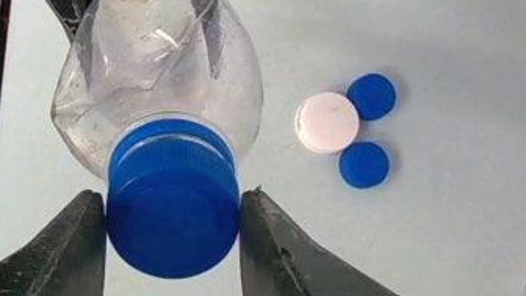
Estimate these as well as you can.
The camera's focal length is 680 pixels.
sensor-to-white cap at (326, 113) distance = 436 mm
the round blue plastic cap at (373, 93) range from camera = 441 mm
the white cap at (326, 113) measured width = 42 mm
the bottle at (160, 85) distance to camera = 178 mm
